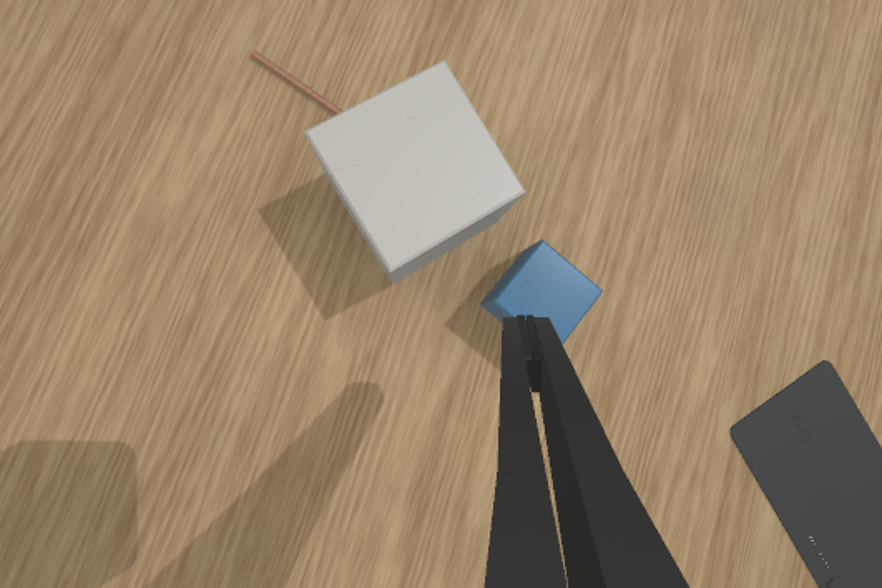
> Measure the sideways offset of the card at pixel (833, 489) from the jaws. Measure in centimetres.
right: 13.1
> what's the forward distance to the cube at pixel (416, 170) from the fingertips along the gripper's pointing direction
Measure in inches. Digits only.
1.6
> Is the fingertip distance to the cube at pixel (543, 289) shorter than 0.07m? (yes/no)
yes
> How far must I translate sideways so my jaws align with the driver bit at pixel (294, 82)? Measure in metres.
left: 0.077
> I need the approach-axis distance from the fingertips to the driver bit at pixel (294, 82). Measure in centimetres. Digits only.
9.5
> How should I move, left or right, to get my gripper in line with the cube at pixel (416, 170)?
left
